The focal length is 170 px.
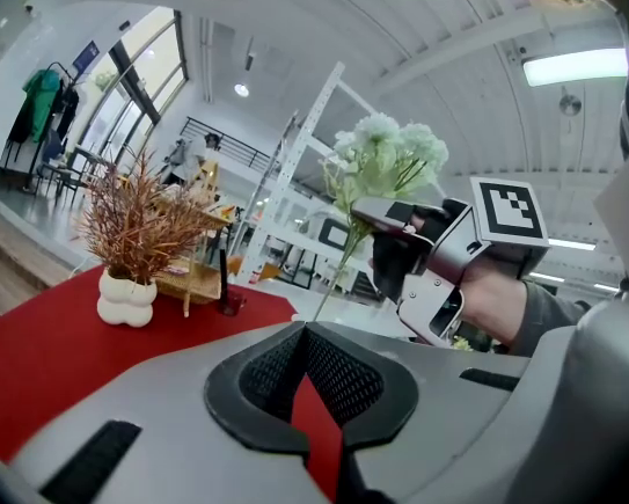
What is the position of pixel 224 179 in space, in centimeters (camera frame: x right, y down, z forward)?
(-299.6, -241.5, 508.7)

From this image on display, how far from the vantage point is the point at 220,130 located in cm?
464.4

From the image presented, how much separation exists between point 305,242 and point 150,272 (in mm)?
590

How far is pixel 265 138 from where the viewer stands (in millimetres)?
5397

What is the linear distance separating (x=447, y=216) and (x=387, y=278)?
0.320 feet

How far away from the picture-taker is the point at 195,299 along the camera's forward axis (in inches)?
12.51

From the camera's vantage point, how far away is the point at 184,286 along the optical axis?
0.968ft

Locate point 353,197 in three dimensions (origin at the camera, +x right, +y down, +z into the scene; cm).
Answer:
(5.2, -7.0, 21.9)

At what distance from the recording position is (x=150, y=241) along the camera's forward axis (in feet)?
0.545

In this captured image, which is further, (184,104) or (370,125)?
(184,104)

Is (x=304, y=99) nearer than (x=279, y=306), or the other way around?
(x=279, y=306)

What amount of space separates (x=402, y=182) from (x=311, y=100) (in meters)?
5.384

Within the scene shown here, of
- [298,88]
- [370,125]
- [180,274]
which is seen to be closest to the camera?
[370,125]

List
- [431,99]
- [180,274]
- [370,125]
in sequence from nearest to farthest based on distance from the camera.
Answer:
[370,125]
[180,274]
[431,99]

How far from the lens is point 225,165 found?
500.9 centimetres

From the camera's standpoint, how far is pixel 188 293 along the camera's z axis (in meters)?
0.295

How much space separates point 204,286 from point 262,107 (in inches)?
255.04

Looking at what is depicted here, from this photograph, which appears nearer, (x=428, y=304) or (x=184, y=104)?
(x=428, y=304)

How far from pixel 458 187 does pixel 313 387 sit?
316.2 cm

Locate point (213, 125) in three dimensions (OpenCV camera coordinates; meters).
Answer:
(-3.365, -4.249, 4.495)

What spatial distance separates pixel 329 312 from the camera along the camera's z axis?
119.5 cm

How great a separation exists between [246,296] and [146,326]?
13.78 inches

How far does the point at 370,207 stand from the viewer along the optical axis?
0.184 metres
